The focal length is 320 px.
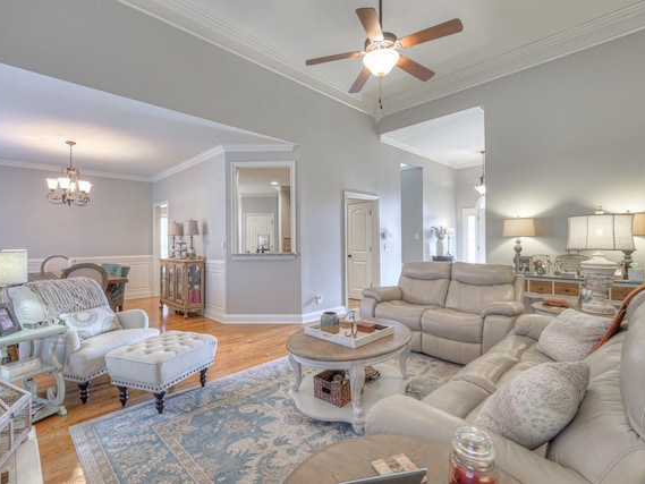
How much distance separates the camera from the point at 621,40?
3742mm

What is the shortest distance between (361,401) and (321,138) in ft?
13.1

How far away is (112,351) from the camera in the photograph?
232 centimetres

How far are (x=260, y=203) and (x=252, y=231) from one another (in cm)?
85

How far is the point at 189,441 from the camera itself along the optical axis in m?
1.96

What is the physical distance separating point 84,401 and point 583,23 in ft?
20.9

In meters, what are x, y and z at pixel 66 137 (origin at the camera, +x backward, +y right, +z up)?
(-4.38, -3.62, 1.47)

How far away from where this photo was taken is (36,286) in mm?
2682

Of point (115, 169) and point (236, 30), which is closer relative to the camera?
point (236, 30)

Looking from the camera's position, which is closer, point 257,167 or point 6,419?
point 6,419

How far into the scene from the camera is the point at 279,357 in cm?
338

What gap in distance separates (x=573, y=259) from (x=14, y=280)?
5.45 m

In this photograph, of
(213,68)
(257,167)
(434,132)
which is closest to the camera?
(213,68)

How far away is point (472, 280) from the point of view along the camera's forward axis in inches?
142

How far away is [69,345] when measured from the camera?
2.37 m

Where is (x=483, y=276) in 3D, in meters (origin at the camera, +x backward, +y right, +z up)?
(-3.53, 1.74, -0.37)

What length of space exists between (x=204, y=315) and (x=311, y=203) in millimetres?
2576

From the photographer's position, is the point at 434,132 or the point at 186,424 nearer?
the point at 186,424

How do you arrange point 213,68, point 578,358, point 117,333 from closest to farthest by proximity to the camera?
point 578,358 < point 117,333 < point 213,68

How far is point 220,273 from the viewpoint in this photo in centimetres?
494

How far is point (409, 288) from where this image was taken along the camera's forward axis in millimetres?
3943

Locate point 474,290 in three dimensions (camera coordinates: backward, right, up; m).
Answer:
(-3.52, 1.64, -0.52)

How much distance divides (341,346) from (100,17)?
365 cm
